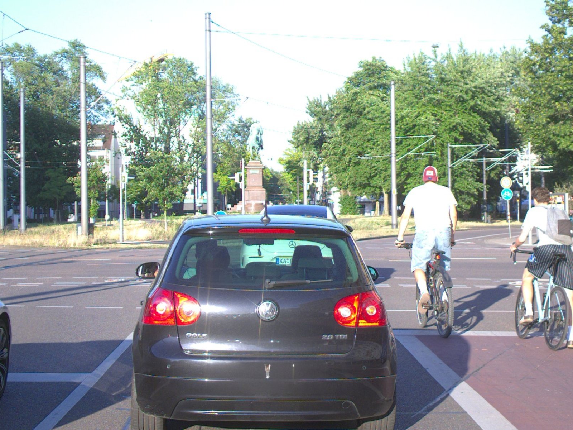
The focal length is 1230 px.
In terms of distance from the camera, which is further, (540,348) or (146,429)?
(540,348)

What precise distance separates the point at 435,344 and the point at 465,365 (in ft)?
5.62

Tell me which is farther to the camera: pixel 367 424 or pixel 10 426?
pixel 10 426

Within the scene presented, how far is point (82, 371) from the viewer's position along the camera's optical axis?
36.5 ft

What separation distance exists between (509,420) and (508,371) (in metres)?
2.70

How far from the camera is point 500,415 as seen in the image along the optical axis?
9.10 metres

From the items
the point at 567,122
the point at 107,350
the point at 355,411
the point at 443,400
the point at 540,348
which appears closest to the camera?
the point at 355,411

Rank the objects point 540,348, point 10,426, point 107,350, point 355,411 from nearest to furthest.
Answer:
point 355,411
point 10,426
point 107,350
point 540,348

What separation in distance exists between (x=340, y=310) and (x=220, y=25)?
5644cm

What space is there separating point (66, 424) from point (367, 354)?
2419 millimetres

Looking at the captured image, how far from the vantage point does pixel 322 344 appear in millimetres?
7391

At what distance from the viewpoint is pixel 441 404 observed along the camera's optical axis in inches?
383

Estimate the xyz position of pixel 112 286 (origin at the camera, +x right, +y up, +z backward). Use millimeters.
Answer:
(-3045, -1244, -21506)

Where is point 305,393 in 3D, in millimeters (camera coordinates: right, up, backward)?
(113, -1055, -7312)

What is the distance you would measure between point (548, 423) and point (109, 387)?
3.61 meters

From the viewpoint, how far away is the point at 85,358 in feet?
39.8

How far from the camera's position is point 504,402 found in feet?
32.0

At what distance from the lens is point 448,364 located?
1193 centimetres

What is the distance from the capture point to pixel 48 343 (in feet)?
43.0

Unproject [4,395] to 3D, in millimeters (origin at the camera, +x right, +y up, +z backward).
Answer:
(-2141, -1361, -9329)

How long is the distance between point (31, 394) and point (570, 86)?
53.3 meters

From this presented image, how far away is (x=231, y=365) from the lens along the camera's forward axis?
7.30 metres
